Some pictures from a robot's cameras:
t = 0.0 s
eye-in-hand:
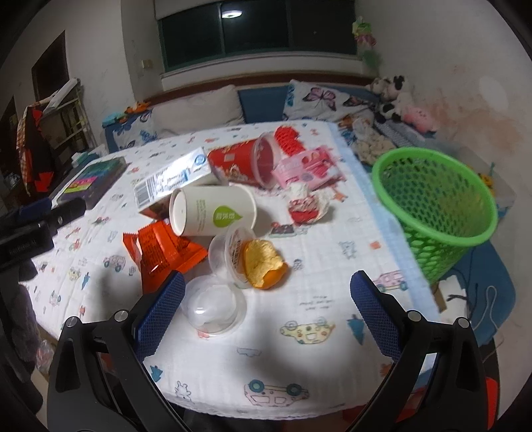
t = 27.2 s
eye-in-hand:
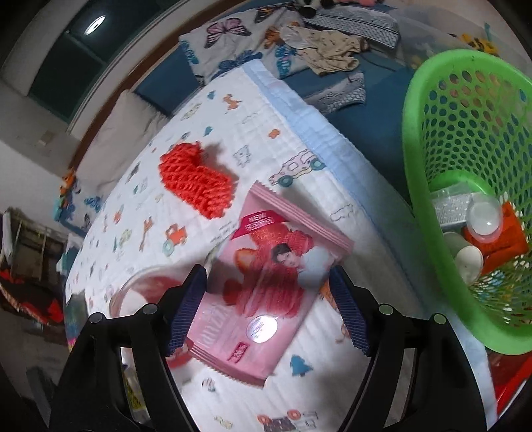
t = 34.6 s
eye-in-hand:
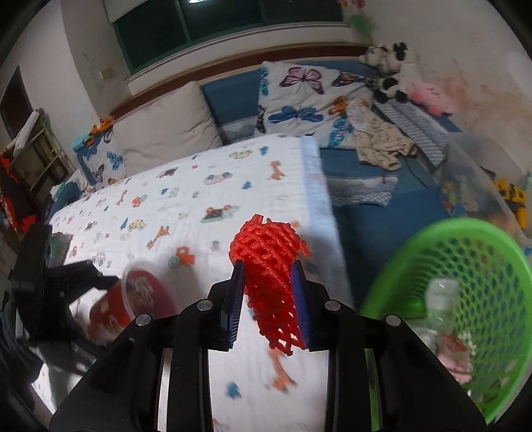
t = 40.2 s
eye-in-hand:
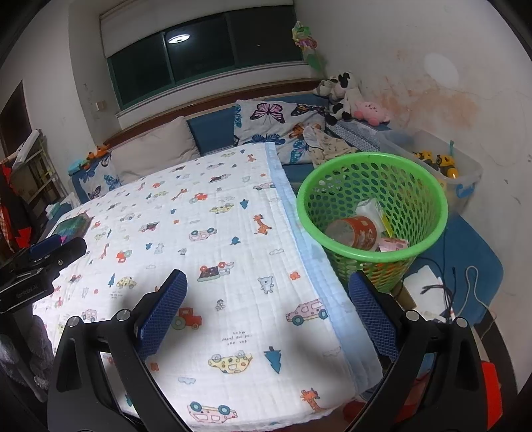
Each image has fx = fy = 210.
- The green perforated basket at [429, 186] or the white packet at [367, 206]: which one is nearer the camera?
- the green perforated basket
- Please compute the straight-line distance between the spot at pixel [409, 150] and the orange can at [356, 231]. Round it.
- 84 centimeters
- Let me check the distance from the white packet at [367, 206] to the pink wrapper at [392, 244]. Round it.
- 11 centimeters
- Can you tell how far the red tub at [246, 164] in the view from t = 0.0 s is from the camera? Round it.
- 31 centimeters
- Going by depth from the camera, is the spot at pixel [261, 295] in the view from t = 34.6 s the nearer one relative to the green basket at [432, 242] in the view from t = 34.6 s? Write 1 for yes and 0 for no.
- 1
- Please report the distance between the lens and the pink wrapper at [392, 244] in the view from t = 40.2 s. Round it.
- 34 centimeters
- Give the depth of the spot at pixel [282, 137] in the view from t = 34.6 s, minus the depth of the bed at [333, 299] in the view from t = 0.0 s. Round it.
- 22 centimeters
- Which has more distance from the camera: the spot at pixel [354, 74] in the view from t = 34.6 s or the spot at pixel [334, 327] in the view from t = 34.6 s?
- the spot at pixel [354, 74] in the view from t = 34.6 s
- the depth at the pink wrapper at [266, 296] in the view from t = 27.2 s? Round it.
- 12 centimeters
